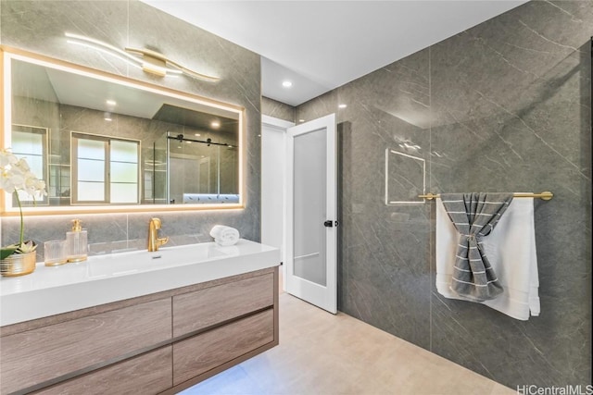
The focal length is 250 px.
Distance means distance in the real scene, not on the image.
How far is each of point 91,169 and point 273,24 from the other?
1550 mm

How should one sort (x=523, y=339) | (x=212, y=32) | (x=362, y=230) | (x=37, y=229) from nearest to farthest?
(x=37, y=229) → (x=523, y=339) → (x=212, y=32) → (x=362, y=230)

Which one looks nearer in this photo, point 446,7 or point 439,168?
point 446,7

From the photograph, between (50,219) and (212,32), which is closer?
(50,219)

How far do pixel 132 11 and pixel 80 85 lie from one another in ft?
1.95

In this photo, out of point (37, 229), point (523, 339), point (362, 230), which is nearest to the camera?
point (37, 229)

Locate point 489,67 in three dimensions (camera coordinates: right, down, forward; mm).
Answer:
(1343, -902, 1739)

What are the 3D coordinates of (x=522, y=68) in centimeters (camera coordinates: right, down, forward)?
(145, -83, 161)

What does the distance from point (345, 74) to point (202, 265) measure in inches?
87.6

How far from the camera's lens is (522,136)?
5.27 ft

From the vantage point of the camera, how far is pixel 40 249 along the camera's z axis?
4.41ft

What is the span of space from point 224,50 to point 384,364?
9.06 feet

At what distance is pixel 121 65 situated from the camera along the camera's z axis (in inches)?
62.2

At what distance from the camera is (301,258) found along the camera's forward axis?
123 inches

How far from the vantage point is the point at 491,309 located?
173 centimetres

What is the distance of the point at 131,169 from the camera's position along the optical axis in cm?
163

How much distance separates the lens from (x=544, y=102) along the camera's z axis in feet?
5.01

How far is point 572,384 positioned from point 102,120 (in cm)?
320

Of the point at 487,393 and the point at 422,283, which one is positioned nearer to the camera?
the point at 487,393

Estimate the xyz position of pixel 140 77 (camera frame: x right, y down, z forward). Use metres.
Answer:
(-1.03, -0.79, 1.65)

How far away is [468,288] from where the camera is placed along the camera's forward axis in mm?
1679

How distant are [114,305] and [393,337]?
2199 millimetres

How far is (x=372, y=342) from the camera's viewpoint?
2.19m
